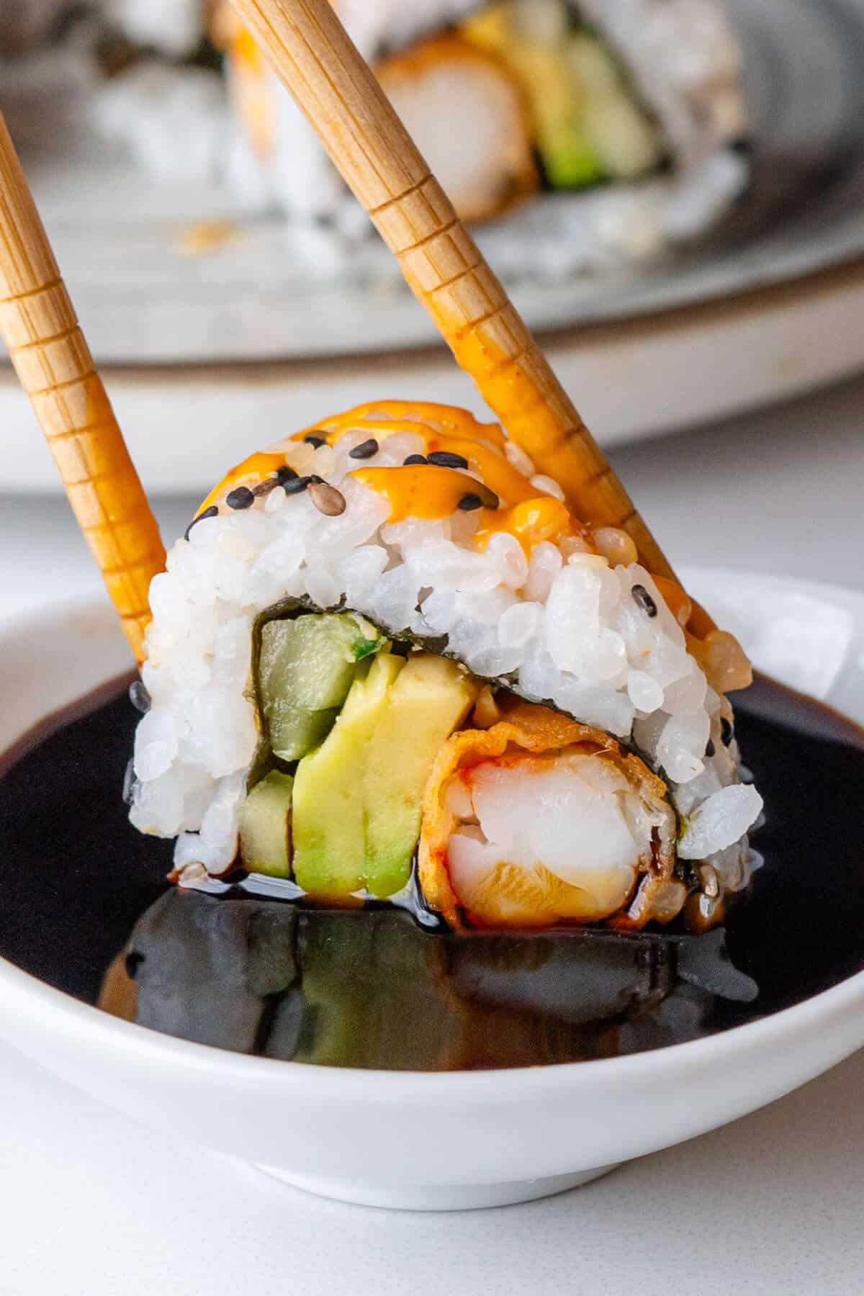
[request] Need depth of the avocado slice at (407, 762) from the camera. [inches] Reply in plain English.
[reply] From where the picture was taken, the avocado slice at (407, 762) is about 7.7 in away.
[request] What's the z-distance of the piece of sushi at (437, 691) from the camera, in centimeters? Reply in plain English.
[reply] The piece of sushi at (437, 691) lies at roughly 19.3 cm from the camera.
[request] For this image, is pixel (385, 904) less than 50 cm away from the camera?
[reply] Yes
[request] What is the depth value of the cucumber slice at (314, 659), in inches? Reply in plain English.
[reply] The cucumber slice at (314, 659) is at a depth of 7.7 in.
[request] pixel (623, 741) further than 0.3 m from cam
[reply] No
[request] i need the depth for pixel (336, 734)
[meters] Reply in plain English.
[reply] Pixel (336, 734) appears at a camera distance of 0.196 m.
